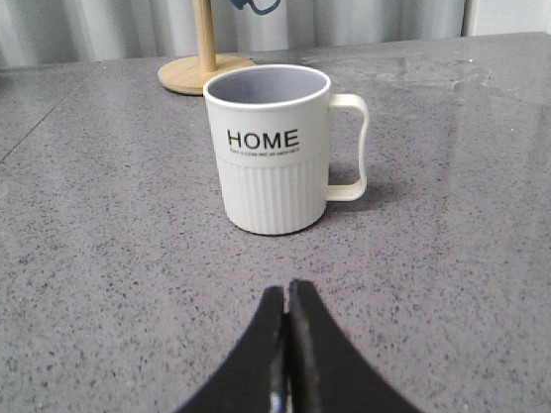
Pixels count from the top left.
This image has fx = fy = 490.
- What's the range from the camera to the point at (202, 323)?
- ~27.4 cm
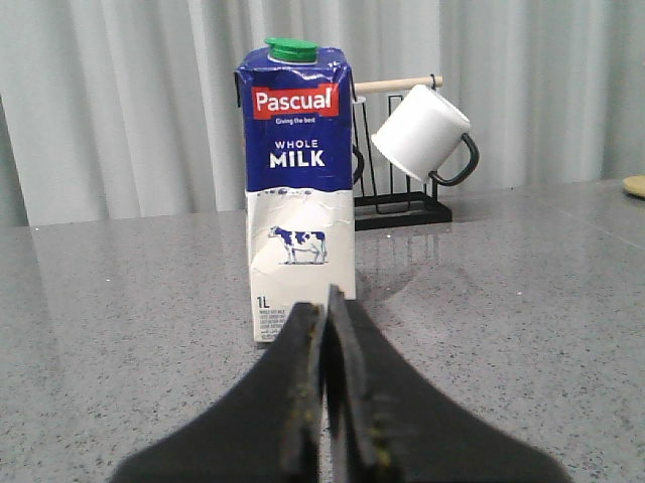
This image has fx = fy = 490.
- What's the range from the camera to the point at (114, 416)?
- ~28.8 cm
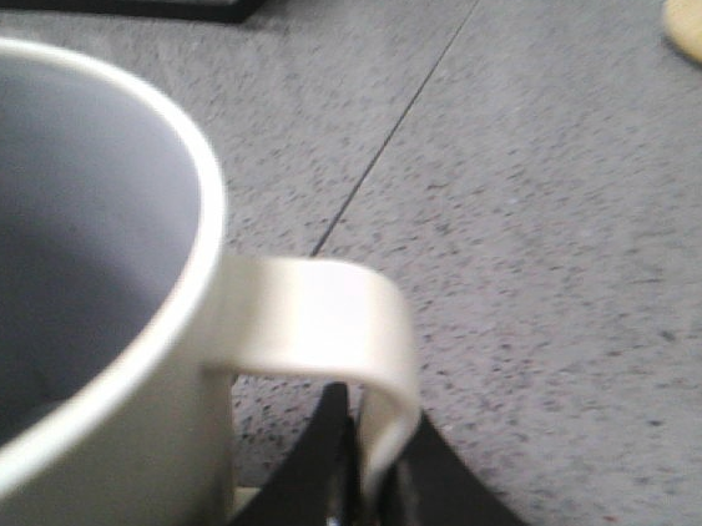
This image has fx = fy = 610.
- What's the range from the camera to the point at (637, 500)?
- ~15.3 cm
